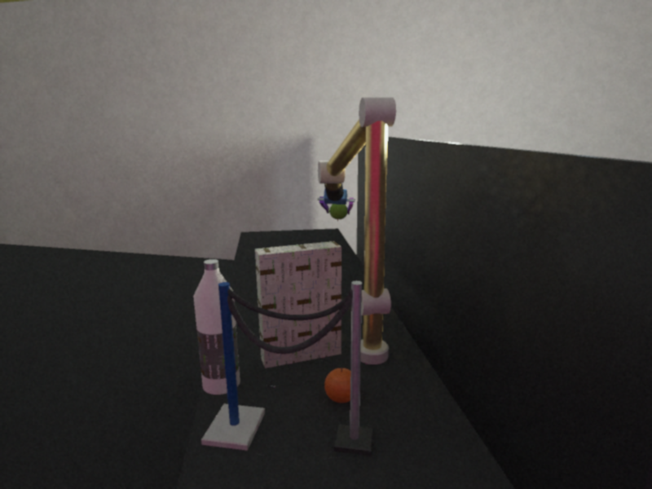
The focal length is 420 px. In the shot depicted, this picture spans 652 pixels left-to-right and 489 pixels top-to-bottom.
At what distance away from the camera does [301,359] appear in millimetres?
1100

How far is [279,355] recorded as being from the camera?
1075 millimetres

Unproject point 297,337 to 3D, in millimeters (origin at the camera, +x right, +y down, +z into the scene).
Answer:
(-73, 239, 1078)

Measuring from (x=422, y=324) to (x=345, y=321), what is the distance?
0.313 meters

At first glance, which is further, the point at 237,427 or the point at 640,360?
the point at 237,427

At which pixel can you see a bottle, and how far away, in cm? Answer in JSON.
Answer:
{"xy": [212, 331], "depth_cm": 92.3}

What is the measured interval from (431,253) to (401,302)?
1.337 feet

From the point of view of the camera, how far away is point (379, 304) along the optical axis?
1.047m

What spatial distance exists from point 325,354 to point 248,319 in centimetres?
33.9

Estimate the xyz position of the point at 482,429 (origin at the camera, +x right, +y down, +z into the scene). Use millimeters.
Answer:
(399, 472, 1064)

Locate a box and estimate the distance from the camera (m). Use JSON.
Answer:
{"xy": [298, 292], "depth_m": 1.046}

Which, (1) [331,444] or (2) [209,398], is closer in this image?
(1) [331,444]

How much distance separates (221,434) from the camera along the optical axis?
82.1 centimetres

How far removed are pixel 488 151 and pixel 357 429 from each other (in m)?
0.680

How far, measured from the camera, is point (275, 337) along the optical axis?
1056 millimetres

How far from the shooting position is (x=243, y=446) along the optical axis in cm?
79.8

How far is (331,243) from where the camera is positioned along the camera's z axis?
1.080 m

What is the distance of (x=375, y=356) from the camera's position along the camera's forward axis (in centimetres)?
107.3

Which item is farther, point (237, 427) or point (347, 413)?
point (347, 413)
